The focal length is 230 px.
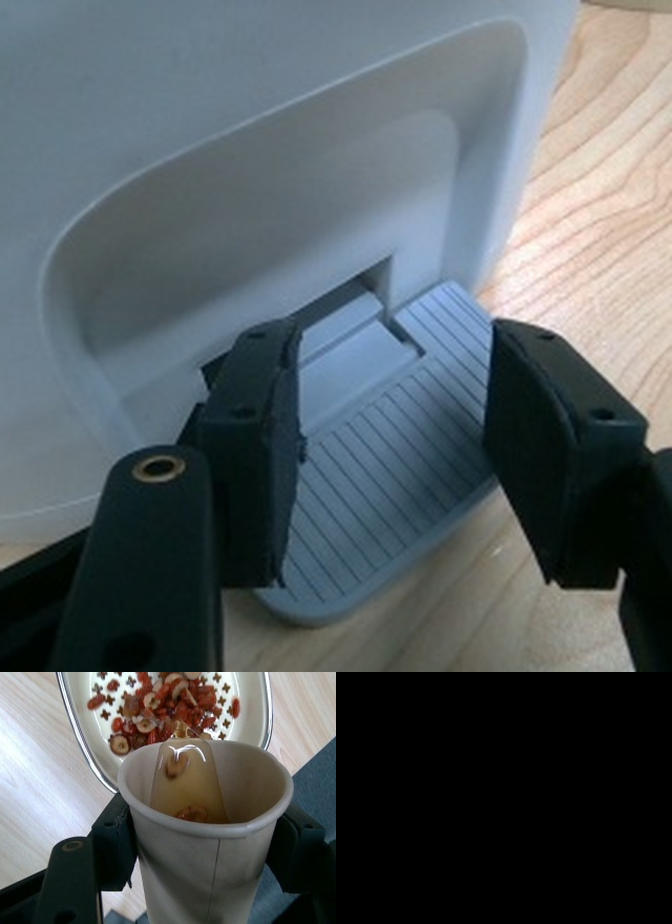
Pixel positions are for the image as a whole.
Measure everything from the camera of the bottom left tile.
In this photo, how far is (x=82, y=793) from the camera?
0.28 meters

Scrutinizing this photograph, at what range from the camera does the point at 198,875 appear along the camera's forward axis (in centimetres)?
7.0

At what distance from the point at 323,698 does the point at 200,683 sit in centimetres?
25.5

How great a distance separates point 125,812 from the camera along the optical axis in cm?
8.3

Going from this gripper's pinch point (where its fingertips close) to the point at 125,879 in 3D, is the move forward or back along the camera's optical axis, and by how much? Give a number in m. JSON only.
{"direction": "back", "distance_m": 0.031}

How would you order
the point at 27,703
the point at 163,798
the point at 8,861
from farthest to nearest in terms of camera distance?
the point at 8,861 → the point at 27,703 → the point at 163,798

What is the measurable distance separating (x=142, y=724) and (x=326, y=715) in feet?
1.02

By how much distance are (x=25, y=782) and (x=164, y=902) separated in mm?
244

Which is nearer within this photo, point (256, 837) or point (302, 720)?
point (256, 837)

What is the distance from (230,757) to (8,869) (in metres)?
0.29

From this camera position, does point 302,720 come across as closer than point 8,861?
No

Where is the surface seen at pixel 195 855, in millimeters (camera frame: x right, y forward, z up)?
(8, 66, -17)

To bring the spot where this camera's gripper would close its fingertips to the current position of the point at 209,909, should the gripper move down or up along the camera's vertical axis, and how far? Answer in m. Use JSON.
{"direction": "down", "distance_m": 0.033}

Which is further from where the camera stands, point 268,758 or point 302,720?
point 302,720

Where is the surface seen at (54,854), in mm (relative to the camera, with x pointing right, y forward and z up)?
(-32, 67, -16)

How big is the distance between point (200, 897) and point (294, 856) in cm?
3.4

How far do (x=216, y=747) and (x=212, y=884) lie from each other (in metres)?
0.07

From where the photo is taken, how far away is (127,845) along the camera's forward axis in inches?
3.19

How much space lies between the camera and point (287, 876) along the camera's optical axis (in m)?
0.07

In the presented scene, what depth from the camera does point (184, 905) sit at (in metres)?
0.08

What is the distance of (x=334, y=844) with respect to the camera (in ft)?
0.22

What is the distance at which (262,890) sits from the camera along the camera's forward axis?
1.15 metres

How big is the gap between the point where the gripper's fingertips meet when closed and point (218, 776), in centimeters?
2.3

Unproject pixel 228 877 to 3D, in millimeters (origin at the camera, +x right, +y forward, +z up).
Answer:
(19, 71, -25)

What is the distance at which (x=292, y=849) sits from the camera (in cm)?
7.3

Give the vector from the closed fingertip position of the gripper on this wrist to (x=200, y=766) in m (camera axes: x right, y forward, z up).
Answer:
(0.003, 0.004, 0.023)

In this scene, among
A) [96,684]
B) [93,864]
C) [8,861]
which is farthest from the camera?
[8,861]
